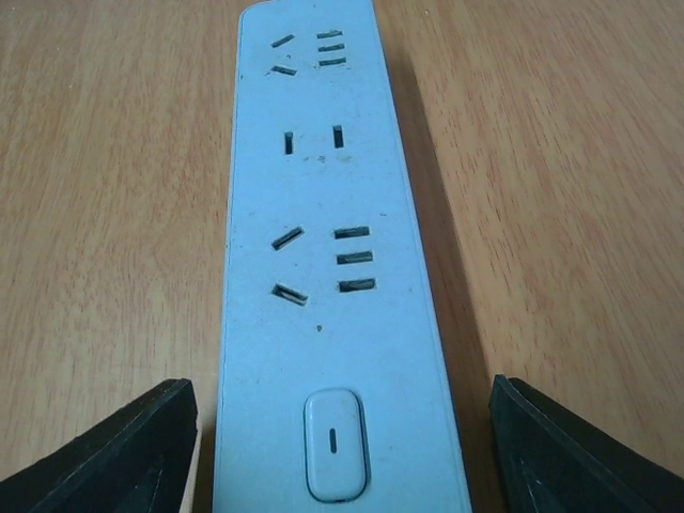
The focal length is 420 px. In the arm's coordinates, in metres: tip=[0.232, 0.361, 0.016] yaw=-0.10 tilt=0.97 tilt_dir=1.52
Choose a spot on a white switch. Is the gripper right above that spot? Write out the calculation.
White switch: at (333, 432)
Spot straight below the gripper: (341, 402)
Error right in the picture ≈ 0.000 m
Error up in the picture ≈ -0.009 m
Picture right, in the arm's axes = (cos(yaw), sin(yaw)) = (cos(-0.10), sin(-0.10)) = (0.995, -0.100)
Picture up, in the arm's axes = (-sin(yaw), cos(yaw)) = (0.100, 0.995)
Move = error right * picture right + error up * picture up = 0.000 * (0.995, -0.100) + (-0.009) * (0.100, 0.995) = (-0.001, -0.009) m
Goal = tip + move = (0.232, 0.361) + (-0.001, -0.009) = (0.231, 0.352) m
Distance to move = sqrt((-0.001)^2 + (-0.009)^2) = 0.009 m
Lined up (within 0.02 m)? 0.009 < 0.02, so yes
